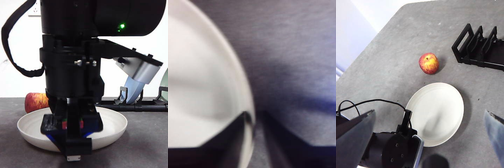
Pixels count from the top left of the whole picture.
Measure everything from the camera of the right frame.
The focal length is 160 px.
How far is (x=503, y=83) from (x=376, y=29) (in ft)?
4.90

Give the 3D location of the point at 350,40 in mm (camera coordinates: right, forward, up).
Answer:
(-643, 1529, 407)

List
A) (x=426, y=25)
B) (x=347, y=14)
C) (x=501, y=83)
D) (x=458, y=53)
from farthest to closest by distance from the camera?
(x=347, y=14), (x=426, y=25), (x=458, y=53), (x=501, y=83)

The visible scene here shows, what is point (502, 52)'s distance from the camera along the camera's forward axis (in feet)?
1.60

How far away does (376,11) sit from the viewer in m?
1.40

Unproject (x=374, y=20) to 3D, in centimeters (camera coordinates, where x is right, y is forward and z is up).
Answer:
(-42.7, 154.5, 60.0)

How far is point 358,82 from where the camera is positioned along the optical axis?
0.80 meters

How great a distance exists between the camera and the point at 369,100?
2.259ft

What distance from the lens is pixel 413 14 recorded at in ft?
3.07

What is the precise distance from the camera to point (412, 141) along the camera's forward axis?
32.4cm

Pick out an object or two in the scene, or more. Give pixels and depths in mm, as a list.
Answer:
- apple (428,63): 552 mm

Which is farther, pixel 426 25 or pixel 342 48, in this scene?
pixel 342 48

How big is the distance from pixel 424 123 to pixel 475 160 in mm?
179

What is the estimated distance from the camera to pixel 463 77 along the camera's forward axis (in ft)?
1.71

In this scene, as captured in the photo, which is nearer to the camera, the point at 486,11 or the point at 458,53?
the point at 458,53

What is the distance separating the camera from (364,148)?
0.12 meters

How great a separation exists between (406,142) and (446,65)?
365 mm

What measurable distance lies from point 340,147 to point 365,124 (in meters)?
0.02
